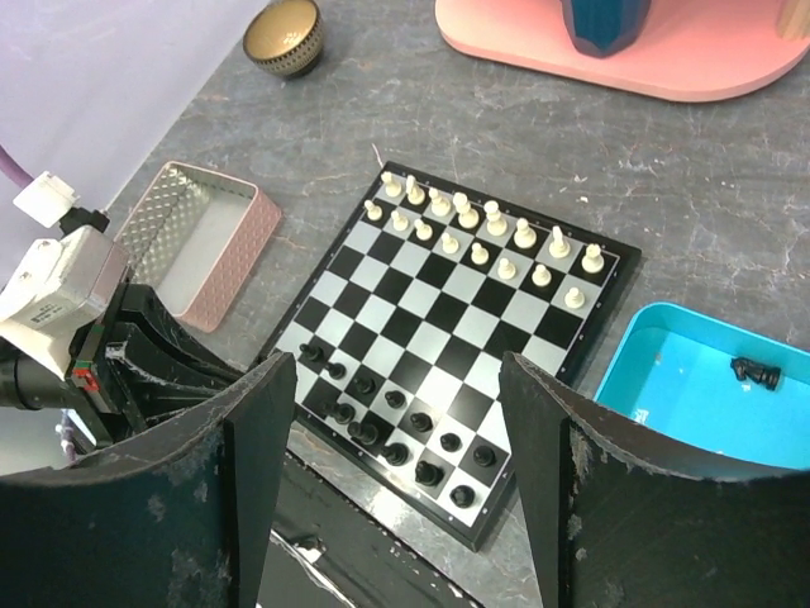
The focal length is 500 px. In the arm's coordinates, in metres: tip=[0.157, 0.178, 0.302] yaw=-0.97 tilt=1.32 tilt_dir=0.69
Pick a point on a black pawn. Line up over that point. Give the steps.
Black pawn: at (462, 494)
Spot straight below the gripper: (518, 465)
Offset right in the picture ≈ -0.044 m
Offset up in the picture ≈ -0.021 m
Picture right, in the arm's axes = (cos(yaw), sin(yaw)) = (cos(-0.97), sin(-0.97)) = (0.565, -0.825)
Picture up, in the arm's axes = (-sin(yaw), cos(yaw)) = (0.825, 0.565)
Move = offset right * picture right + offset up * picture up = -0.044 * (0.565, -0.825) + (-0.021) * (0.825, 0.565) = (-0.042, 0.024) m
New position = tip + move = (0.157, 0.178) + (-0.042, 0.024) = (0.115, 0.202) m
Distance to move = sqrt((-0.042)^2 + 0.024^2) = 0.048 m
Lined up to begin with (within 0.02 m)? 0.048 >= 0.02, so no
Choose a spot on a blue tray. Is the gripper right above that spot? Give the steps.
Blue tray: at (671, 380)
Spot straight below the gripper: (518, 465)
Offset right in the picture ≈ 0.125 m
Offset up in the picture ≈ 0.057 m
Picture right, in the arm's axes = (cos(yaw), sin(yaw)) = (cos(-0.97), sin(-0.97)) = (0.565, -0.825)
Picture up, in the arm's axes = (-sin(yaw), cos(yaw)) = (0.825, 0.565)
Move = offset right * picture right + offset up * picture up = 0.125 * (0.565, -0.825) + 0.057 * (0.825, 0.565) = (0.118, -0.071) m
New position = tip + move = (0.157, 0.178) + (0.118, -0.071) = (0.275, 0.107) m
Distance to move = sqrt(0.118^2 + (-0.071)^2) = 0.138 m
Lined up (within 0.02 m)? 0.138 >= 0.02, so no
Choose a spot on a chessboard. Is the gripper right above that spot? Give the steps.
Chessboard: at (443, 278)
Spot straight below the gripper: (518, 465)
Offset right in the picture ≈ -0.050 m
Offset up in the picture ≈ 0.171 m
Picture right, in the arm's axes = (cos(yaw), sin(yaw)) = (cos(-0.97), sin(-0.97)) = (0.565, -0.825)
Picture up, in the arm's axes = (-sin(yaw), cos(yaw)) = (0.825, 0.565)
Move = offset right * picture right + offset up * picture up = -0.050 * (0.565, -0.825) + 0.171 * (0.825, 0.565) = (0.113, 0.138) m
New position = tip + move = (0.157, 0.178) + (0.113, 0.138) = (0.270, 0.316) m
Distance to move = sqrt(0.113^2 + 0.138^2) = 0.178 m
Lined up (within 0.02 m)? 0.178 >= 0.02, so no
